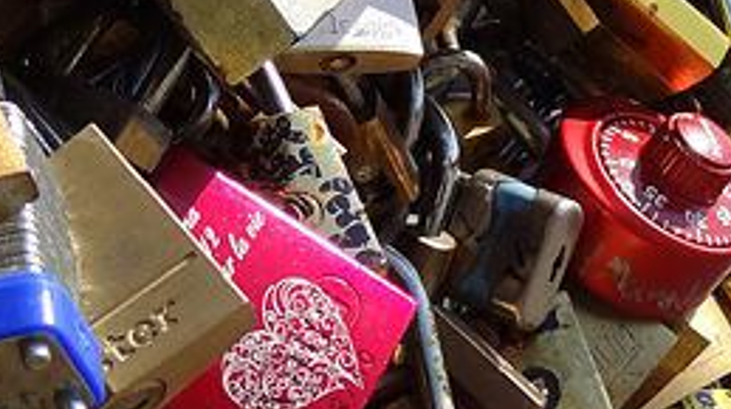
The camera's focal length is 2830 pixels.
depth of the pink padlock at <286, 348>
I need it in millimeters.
Approx. 392 millimeters

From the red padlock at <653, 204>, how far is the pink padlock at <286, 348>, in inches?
Approx. 5 inches

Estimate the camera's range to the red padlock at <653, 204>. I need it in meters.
Approx. 0.51 meters

